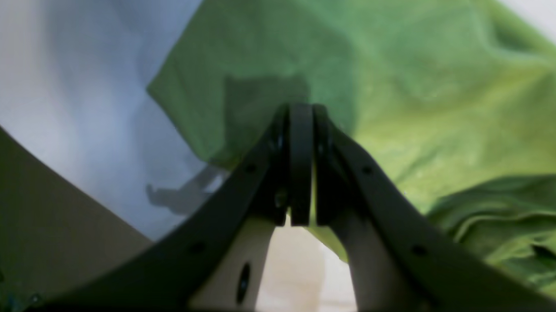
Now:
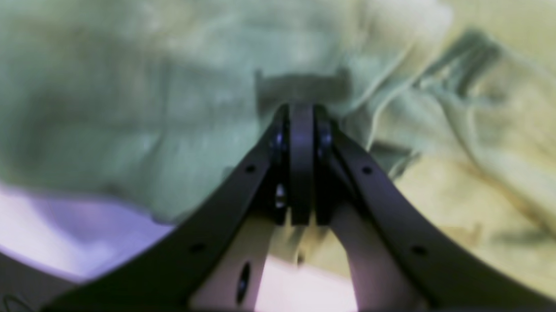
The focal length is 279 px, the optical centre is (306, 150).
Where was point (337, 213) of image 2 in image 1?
on the gripper
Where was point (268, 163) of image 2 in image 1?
on the gripper
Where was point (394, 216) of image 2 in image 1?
on the gripper
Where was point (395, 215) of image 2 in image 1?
on the gripper
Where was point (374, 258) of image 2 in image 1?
on the gripper
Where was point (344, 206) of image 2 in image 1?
on the gripper
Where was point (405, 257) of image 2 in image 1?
on the gripper
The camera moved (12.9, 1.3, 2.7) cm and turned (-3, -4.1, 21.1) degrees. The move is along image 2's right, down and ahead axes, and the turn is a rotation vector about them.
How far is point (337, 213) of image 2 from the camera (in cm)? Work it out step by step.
Same point in image 1: it moves with the camera, so can't triangulate
Estimated depth ≈ 9.3 cm
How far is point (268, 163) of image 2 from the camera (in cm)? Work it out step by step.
Same point in image 1: it moves with the camera, so can't triangulate
Estimated depth ≈ 8.7 cm
